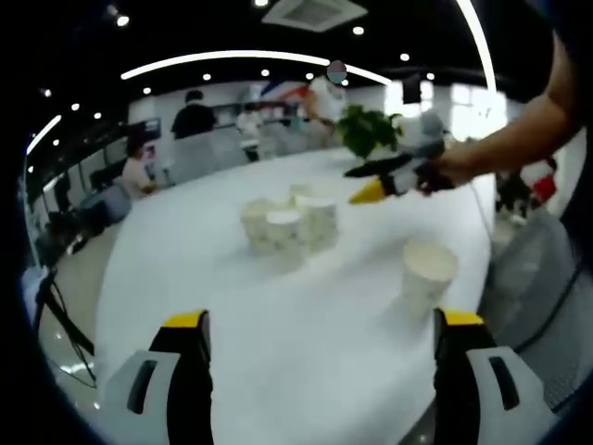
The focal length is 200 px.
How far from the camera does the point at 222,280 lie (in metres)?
0.286

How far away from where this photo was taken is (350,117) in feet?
2.404

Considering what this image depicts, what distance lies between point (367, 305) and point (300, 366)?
0.117m

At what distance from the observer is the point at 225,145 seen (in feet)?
3.329

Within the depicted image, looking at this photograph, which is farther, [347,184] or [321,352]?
[347,184]

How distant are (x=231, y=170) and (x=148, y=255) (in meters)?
0.827

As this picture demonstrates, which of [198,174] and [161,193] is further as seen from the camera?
[198,174]

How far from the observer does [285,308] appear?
24.3cm

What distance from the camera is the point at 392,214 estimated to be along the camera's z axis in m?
0.461

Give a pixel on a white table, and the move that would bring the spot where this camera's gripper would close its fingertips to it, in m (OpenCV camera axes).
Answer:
(232,306), offset (-0.115, 0.059, 0.118)

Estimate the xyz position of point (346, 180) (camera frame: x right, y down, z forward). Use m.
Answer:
(0.114, -0.179, 0.720)

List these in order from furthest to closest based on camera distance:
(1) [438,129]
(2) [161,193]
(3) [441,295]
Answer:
(2) [161,193] → (1) [438,129] → (3) [441,295]

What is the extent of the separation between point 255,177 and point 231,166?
0.371m

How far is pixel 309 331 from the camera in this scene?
0.693ft

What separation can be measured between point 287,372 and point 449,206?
59.5 centimetres

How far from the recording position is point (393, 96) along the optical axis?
434.6cm

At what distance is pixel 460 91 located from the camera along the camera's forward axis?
302.4 centimetres

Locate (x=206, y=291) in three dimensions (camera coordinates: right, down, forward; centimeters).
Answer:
(-17.3, 9.9, 26.3)
